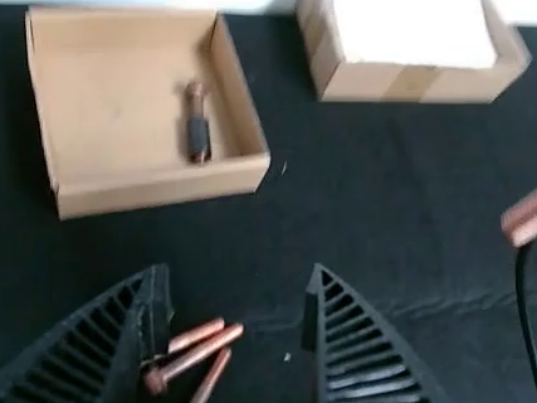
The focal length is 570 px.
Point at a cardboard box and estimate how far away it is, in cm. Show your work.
Location: (111, 98)
Edge pixels: (134, 8), (162, 204)
Apparent size = sqrt((162 - 134)**2 + (204 - 8)**2) = 198 px
Actual size ~ 15.2 cm
Depth = focal length * actual size / apparent size = 570 * 15.2 / 198 = 43.8 cm
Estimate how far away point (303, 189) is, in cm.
43.9
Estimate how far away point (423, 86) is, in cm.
49.4
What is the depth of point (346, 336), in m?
0.10
